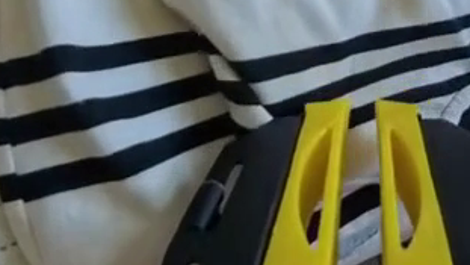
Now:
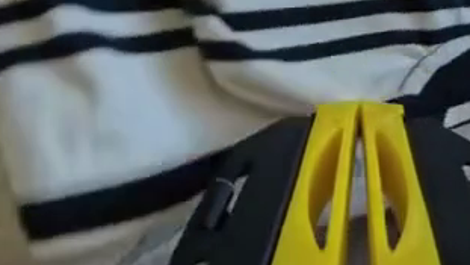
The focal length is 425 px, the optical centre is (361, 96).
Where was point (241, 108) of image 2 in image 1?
hidden
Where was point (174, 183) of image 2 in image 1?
out of view
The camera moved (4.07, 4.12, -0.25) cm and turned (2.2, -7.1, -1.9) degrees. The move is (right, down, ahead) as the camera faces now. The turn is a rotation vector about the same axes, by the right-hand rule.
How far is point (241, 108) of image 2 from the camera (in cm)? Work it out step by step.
Match in image 1: hidden, so can't triangulate
Depth ≈ 18.3 cm
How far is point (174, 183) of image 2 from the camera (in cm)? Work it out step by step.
Match in image 1: out of view, so can't triangulate
Depth ≈ 15.8 cm
